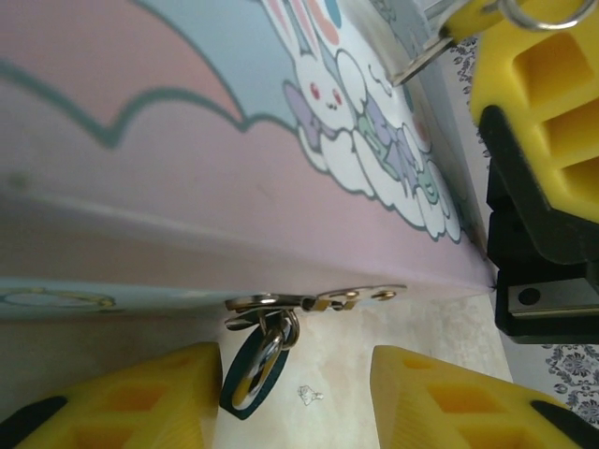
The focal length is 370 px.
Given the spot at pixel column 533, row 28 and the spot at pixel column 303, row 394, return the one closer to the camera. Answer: the spot at pixel column 533, row 28
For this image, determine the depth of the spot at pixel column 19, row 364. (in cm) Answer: 7.5 cm
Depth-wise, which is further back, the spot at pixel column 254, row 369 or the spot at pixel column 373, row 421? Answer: the spot at pixel column 373, row 421
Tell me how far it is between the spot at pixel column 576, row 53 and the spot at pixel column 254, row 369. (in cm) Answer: 8.9 cm
